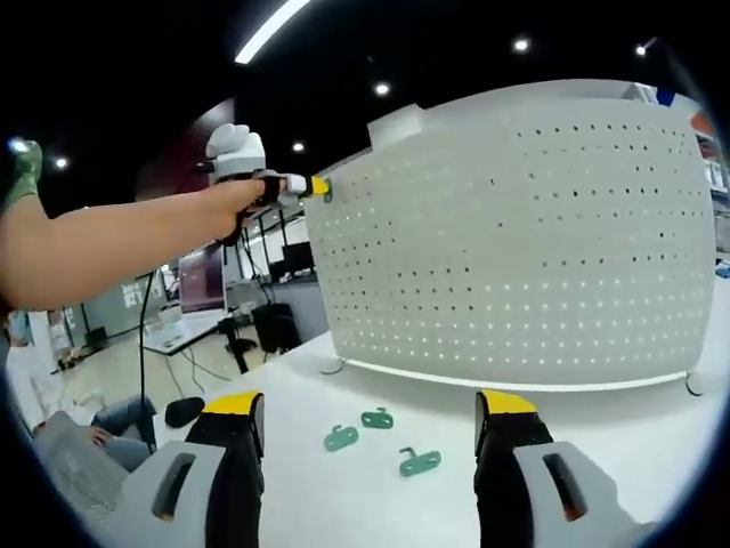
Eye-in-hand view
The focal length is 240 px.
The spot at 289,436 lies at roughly 27.5 centimetres from the camera.
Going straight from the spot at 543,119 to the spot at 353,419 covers 46.1 centimetres.
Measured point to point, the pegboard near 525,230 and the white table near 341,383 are 38.1 centimetres apart.
